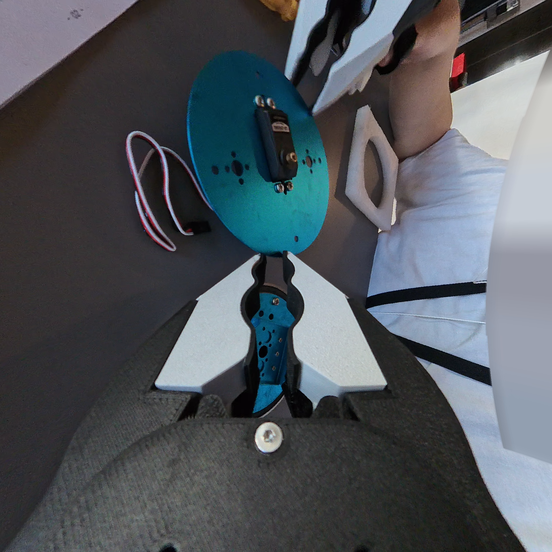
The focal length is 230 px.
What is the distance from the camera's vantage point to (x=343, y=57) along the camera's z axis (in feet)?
0.509

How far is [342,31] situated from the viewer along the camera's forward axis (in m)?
0.191

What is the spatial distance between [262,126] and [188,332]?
125 mm

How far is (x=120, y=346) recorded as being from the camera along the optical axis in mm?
117

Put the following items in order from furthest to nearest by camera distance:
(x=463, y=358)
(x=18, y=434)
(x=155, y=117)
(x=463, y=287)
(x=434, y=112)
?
(x=434, y=112) → (x=463, y=287) → (x=463, y=358) → (x=155, y=117) → (x=18, y=434)

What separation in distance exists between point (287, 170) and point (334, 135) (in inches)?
5.83

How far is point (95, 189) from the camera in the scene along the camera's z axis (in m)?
0.109

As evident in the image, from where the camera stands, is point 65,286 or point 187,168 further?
point 187,168

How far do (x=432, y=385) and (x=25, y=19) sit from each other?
0.198 meters

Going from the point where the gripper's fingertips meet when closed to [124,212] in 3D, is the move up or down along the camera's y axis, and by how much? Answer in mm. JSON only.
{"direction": "up", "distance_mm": 18}

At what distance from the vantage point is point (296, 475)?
45 mm

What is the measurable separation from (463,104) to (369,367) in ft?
11.823

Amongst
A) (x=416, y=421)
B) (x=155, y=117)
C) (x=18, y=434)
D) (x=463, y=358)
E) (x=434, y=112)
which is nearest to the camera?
(x=416, y=421)

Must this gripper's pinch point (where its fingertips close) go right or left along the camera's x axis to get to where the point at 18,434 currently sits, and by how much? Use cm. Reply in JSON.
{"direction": "left", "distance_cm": 10.3}

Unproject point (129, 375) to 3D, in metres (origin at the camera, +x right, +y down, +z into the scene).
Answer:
(-0.042, 0.029, 0.067)

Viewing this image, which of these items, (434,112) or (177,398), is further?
(434,112)

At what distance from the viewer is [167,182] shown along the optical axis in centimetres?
12.5

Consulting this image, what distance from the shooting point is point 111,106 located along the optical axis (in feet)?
0.372

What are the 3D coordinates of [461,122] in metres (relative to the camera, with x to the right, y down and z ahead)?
(1.928, -1.605, 2.414)

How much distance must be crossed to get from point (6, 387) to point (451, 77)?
405.4cm

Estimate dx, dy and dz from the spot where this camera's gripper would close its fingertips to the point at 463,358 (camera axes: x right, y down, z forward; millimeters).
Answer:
(187, 96, 77)

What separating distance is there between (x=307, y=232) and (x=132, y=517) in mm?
164

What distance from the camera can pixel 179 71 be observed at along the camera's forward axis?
13.6cm

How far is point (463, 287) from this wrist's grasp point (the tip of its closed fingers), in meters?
0.234

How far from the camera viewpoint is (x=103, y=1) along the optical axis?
0.110m

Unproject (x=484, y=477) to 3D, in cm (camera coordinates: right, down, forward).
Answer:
(17.4, 16.9, 19.3)

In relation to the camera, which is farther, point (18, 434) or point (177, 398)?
point (18, 434)
